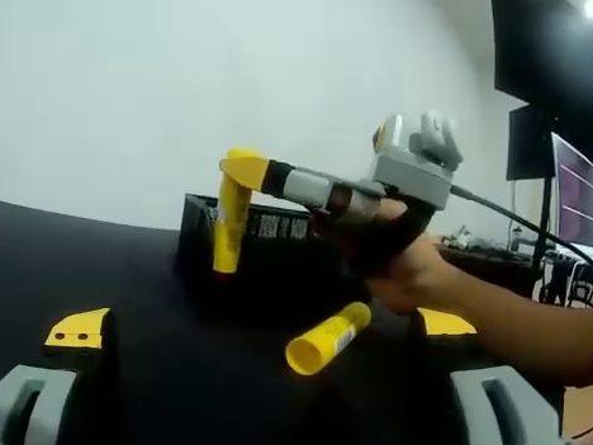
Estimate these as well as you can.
[INFO] distant one of the spot at pixel (159,24), the spot at pixel (299,71): the spot at pixel (299,71)
[INFO] the spot at pixel (185,57) camera depth: 49 centimetres
[INFO] the spot at pixel (170,271) depth beyond the spot at pixel (184,365): 16 centimetres
[INFO] the spot at pixel (80,123) or the spot at pixel (273,108) in front: the spot at pixel (80,123)
[INFO] real distance the spot at pixel (185,57) to the spot at pixel (273,108): 26 centimetres
